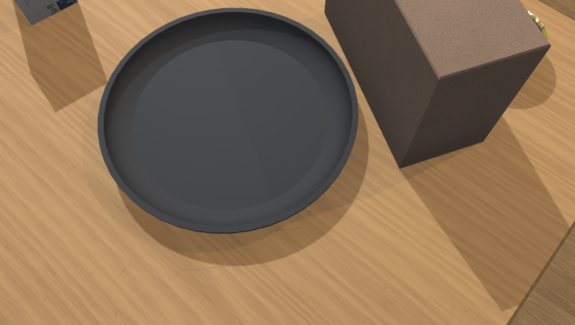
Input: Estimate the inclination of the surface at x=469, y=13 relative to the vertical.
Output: 90 deg
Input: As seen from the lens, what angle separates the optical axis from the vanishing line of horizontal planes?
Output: 65 deg
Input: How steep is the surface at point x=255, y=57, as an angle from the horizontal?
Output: 0 deg
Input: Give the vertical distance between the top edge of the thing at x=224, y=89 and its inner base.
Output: 1 centimetre
